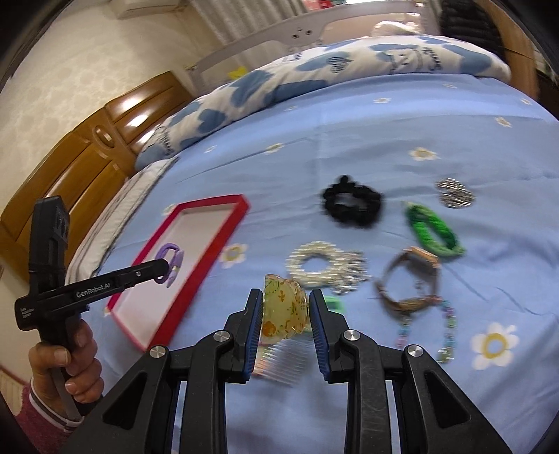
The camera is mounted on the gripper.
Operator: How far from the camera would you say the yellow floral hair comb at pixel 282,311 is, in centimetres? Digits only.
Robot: 11.8
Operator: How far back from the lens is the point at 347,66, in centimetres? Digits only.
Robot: 58.8
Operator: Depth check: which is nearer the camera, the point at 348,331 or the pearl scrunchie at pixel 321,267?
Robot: point at 348,331
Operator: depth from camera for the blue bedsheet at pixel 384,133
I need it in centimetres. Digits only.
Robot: 35.0
